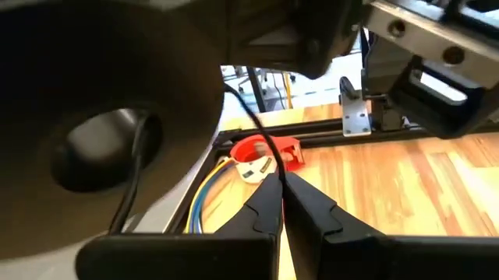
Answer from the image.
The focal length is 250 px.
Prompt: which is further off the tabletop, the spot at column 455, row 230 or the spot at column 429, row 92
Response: the spot at column 429, row 92

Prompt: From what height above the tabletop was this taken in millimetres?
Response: 331 millimetres

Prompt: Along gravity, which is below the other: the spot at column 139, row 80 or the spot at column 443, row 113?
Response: the spot at column 443, row 113

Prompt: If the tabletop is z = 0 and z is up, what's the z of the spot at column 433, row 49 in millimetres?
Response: 290 millimetres

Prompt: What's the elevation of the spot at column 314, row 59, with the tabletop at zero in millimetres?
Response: 292 millimetres

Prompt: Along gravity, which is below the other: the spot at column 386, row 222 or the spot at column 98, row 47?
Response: the spot at column 386, row 222

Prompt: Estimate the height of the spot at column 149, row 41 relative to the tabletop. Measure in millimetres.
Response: 322 millimetres

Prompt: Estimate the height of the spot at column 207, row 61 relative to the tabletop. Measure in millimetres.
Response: 309 millimetres

